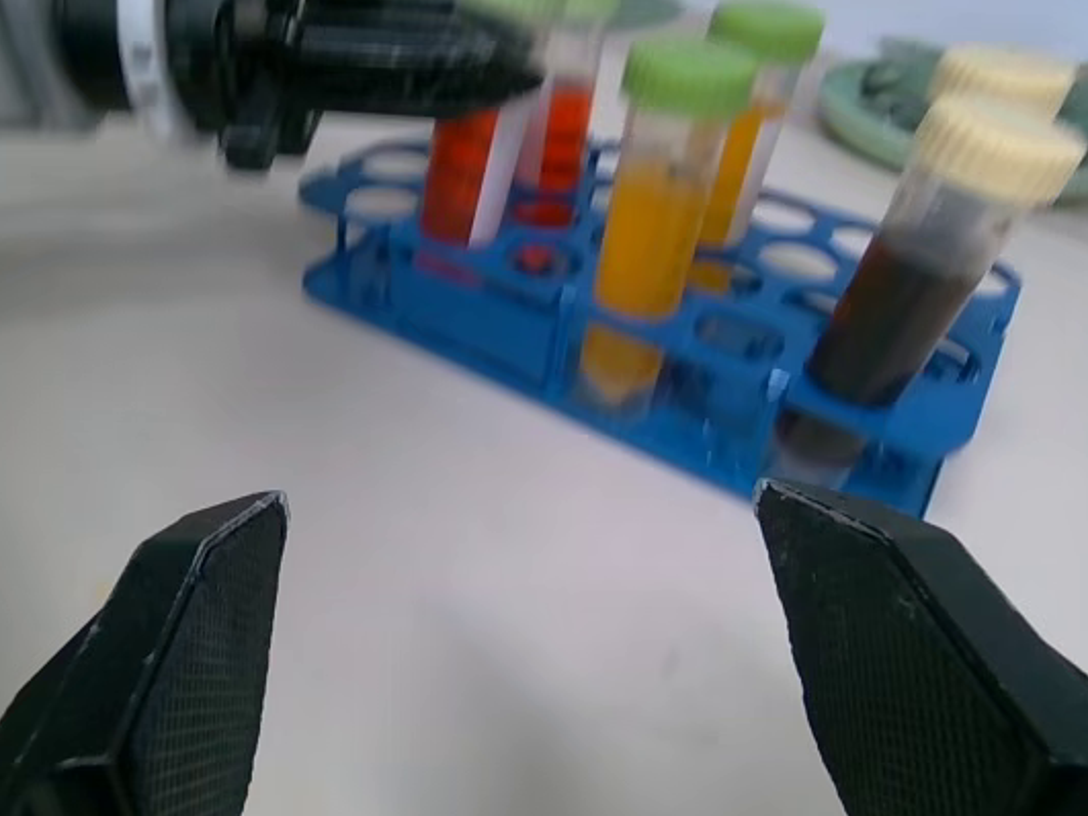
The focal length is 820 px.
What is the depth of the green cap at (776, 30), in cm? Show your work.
Physical size ≈ 3.3 cm
Opposite edges: (714, 15), (819, 41)
Apparent size = sqrt((819 - 714)^2 + (41 - 15)^2) = 108 px
Depth = focal length * physical size / apparent size = 820 * 3.3 / 108 = 25.1 cm
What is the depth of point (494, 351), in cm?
28.6
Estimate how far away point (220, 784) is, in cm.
7.3
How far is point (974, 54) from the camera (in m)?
0.231
